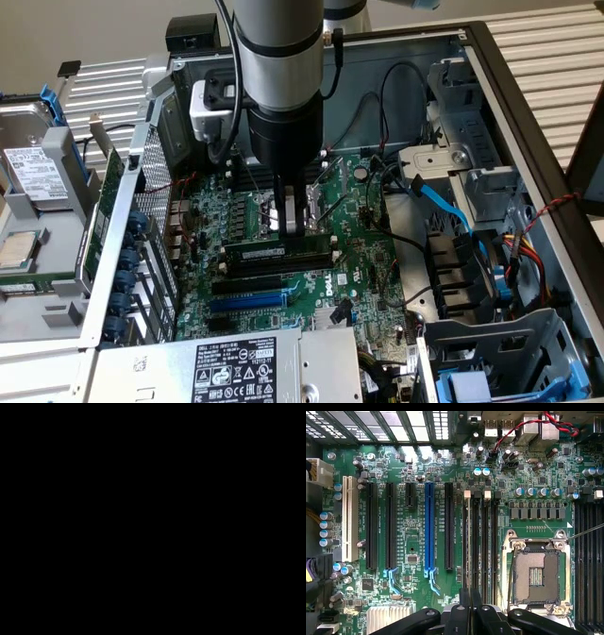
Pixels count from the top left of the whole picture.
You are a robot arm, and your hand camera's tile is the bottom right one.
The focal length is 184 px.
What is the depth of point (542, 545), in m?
0.20
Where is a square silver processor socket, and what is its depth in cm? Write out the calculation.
Position in the image: (537, 573)
Edge pixels: (536, 551), (536, 602)
Apparent span = 602 - 551 = 51 px
True span ≈ 5.6 cm
Depth = focal length · true span / apparent span = 184 · 5.6 / 51 = 20.2 cm
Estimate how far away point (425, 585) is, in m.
0.20
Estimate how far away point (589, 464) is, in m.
0.20
